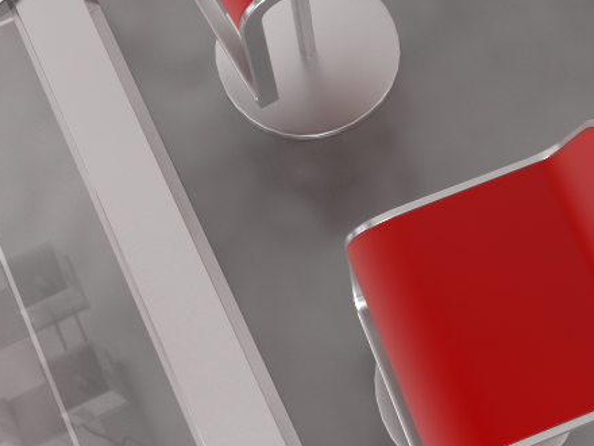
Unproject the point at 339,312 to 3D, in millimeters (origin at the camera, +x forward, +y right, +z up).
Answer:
(2536, 90, -189)

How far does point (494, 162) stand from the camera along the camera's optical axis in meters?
2.61

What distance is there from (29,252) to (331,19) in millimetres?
1324

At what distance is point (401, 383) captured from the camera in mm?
1808

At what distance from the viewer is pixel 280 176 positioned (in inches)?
104

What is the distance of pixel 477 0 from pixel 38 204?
1.44 metres

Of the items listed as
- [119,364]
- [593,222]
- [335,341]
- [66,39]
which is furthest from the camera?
[335,341]

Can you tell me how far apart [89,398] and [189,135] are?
4.05 ft

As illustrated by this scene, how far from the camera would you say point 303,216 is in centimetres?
260

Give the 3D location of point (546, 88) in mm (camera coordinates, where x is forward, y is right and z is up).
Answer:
(2646, 557, 300)

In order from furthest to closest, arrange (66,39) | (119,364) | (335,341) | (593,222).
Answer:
(335,341) → (593,222) → (66,39) → (119,364)

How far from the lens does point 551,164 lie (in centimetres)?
182

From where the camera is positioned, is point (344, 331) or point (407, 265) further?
point (344, 331)

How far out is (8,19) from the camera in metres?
1.67

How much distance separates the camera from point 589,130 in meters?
1.75

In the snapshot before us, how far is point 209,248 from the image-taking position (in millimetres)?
2587

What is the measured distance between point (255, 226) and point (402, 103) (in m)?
0.43

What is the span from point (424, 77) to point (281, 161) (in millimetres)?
375

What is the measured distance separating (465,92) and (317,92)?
13.0 inches

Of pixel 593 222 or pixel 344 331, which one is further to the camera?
pixel 344 331

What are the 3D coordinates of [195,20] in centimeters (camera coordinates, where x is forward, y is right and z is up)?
(276, -23, 47)

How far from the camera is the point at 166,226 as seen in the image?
1566mm

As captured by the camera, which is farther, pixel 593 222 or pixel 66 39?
pixel 593 222
